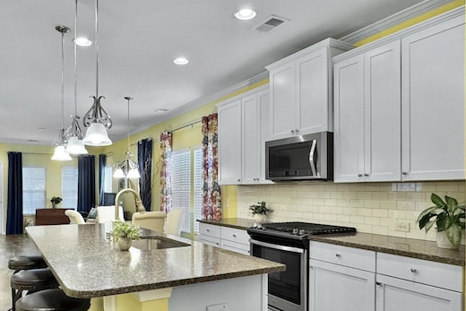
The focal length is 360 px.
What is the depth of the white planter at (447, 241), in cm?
242.0
